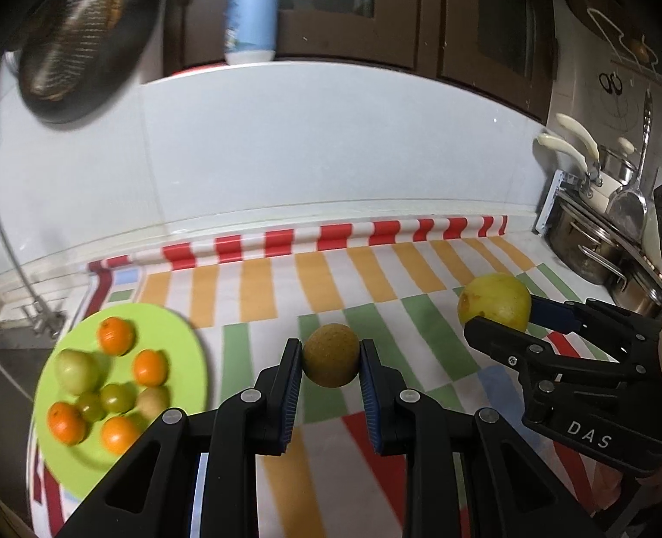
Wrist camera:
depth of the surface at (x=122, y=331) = 195mm
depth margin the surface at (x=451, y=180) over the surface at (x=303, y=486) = 239mm
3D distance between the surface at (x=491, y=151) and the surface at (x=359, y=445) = 457mm
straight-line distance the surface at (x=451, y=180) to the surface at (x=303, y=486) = 434mm
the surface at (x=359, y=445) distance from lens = 166mm
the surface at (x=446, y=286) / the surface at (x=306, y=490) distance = 280mm
